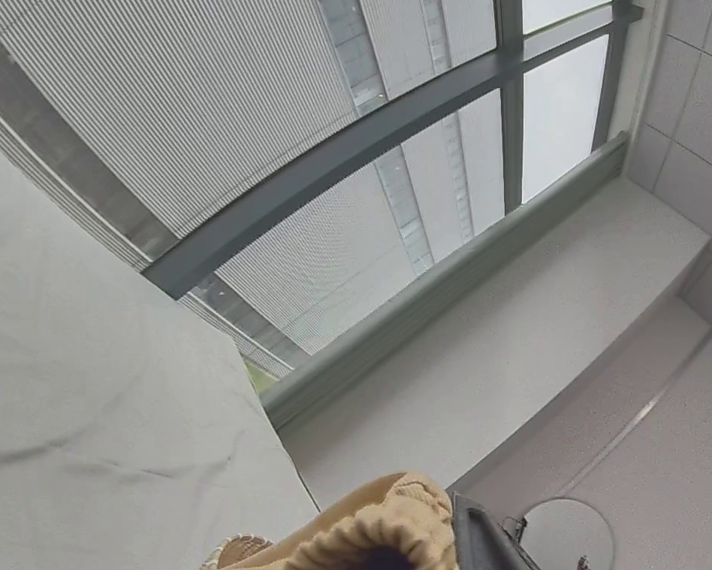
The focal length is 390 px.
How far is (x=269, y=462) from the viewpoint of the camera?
1.083 meters

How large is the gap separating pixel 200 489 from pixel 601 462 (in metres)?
2.469

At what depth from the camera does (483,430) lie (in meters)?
1.817

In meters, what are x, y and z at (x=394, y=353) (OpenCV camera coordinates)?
(0.214, 0.389, 2.178)

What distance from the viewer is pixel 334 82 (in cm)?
126.8

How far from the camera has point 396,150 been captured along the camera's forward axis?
1487 mm

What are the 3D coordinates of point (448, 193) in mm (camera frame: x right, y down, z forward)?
(434, -444, 1811)

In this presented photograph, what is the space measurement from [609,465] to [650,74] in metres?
2.447

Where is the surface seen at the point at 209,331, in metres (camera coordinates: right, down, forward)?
(-0.537, 0.167, 1.406)

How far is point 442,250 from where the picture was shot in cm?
203.8

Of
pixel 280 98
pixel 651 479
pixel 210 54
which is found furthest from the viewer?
pixel 651 479

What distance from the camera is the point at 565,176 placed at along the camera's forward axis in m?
2.033

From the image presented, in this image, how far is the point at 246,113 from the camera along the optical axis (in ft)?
3.926

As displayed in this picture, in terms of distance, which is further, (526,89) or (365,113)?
(526,89)

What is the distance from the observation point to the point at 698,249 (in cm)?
183.7

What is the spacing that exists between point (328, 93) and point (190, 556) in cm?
133.2

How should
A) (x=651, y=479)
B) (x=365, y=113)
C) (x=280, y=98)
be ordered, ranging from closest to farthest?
(x=280, y=98) < (x=365, y=113) < (x=651, y=479)

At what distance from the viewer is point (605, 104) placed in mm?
1950

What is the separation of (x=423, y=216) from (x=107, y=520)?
163.9cm

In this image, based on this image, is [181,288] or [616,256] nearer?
[181,288]

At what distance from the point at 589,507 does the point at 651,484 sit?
460 millimetres

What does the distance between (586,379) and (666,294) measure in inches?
31.41

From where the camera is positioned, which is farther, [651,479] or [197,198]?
[651,479]
